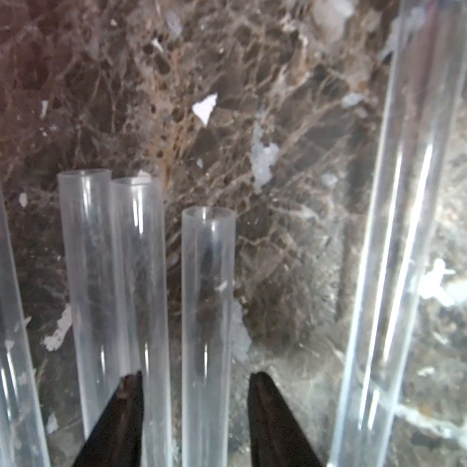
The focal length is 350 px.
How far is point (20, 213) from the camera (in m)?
0.116
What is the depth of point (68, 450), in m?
0.130
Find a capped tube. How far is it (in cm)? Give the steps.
Position in the image: (406, 213)
Endpoints: (371, 188), (437, 200)
Span in pixels = sqrt((437 - 371)^2 + (200 - 188)^2) = 67 px
Real span: about 1.7 cm
Distance from the camera = focal length * real span / span in pixels = 350 * 1.7 / 67 = 8.9 cm
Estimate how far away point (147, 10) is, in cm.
9.9
